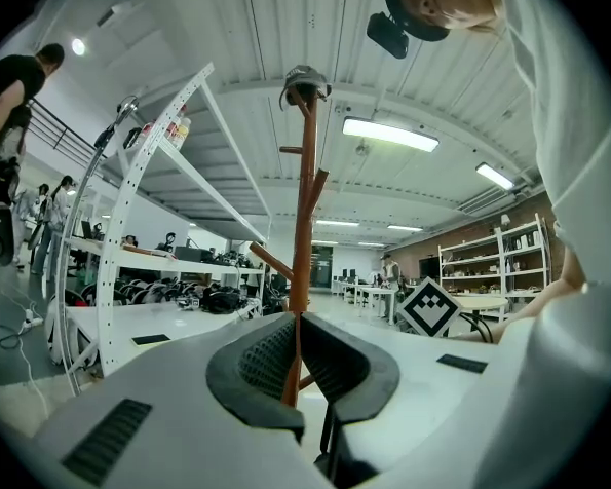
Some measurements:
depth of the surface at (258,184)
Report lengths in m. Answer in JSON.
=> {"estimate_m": 2.97}
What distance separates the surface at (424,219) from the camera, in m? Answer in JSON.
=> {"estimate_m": 4.13}
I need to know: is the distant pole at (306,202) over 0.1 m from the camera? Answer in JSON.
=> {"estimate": true}
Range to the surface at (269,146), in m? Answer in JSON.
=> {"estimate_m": 2.13}
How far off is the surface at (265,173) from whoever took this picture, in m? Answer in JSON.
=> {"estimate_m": 2.84}
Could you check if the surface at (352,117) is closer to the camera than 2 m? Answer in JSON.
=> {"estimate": true}
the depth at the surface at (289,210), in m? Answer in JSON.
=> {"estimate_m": 4.44}
